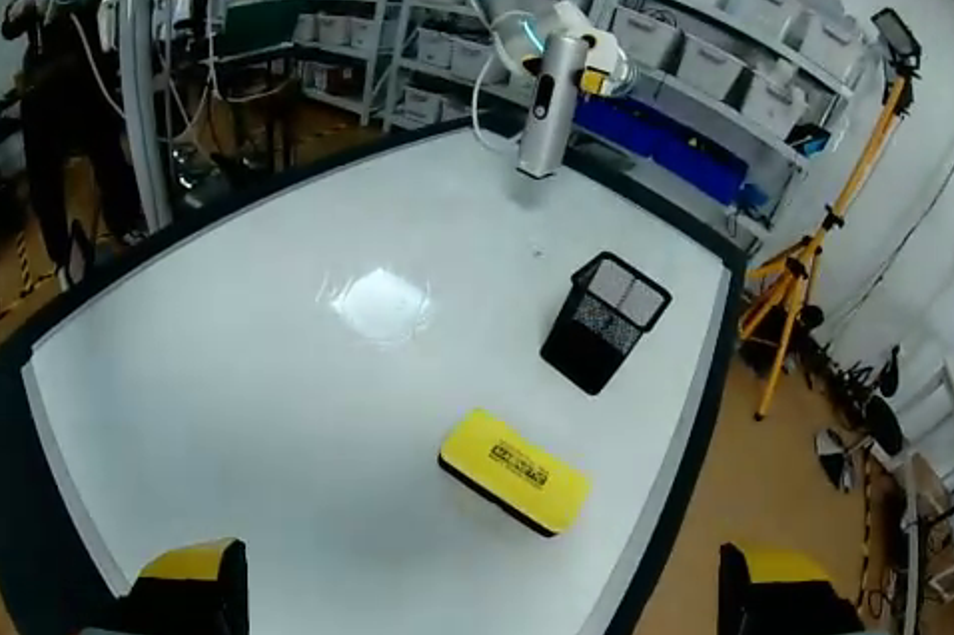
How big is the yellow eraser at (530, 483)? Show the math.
Actual size ≈ 10.9 cm
Opposite edges: (451, 434), (578, 514)
Apparent size = √((578 - 451)² + (514 - 434)²) = 150 px
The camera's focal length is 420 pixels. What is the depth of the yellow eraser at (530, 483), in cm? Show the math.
Depth = focal length · actual size / apparent size = 420 · 10.9 / 150 = 30.5 cm
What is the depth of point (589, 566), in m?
0.285
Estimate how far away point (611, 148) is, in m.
1.823
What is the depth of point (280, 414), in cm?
30.7
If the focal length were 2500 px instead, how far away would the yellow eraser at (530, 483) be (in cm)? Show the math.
Depth = focal length · actual size / apparent size = 2500 · 10.9 / 150 = 181.7 cm
